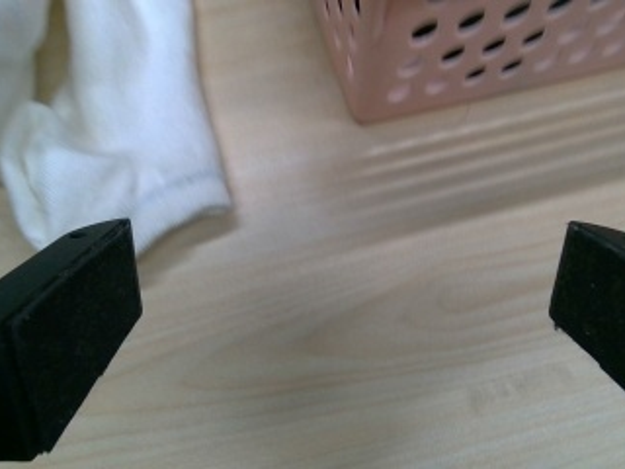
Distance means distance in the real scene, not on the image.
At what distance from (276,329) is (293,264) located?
0.03m

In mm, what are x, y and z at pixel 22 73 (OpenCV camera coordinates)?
(-109, -61, 159)

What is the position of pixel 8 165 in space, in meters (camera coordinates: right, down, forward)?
(-0.115, -0.026, 0.160)

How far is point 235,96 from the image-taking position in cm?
18.2

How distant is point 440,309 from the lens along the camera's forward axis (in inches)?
6.20

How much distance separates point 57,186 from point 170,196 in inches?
1.67

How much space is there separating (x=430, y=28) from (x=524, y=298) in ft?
0.34

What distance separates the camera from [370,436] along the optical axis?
5.68 inches

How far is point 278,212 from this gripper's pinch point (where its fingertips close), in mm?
62

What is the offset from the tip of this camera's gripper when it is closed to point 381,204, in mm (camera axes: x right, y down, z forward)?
(17, -14, 58)

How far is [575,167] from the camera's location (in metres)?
0.18

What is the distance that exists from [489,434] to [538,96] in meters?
0.14

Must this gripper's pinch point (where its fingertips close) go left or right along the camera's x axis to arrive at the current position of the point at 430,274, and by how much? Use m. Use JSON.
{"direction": "right", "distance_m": 0.034}

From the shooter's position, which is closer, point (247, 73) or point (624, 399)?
point (624, 399)

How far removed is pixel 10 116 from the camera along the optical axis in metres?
0.16

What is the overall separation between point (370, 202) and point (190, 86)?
0.09 m

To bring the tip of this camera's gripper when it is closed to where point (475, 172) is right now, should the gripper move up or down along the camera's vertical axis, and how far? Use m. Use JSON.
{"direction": "up", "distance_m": 0.027}

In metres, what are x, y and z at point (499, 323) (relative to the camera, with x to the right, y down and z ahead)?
(0.069, 0.033, 0.156)

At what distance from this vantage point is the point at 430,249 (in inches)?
6.47

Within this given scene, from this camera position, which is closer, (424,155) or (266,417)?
(266,417)

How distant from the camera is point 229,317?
155 millimetres

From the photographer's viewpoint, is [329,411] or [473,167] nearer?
[329,411]

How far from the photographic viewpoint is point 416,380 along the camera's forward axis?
15.0 cm

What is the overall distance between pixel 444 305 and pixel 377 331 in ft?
0.09

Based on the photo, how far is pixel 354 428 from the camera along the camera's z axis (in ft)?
0.48
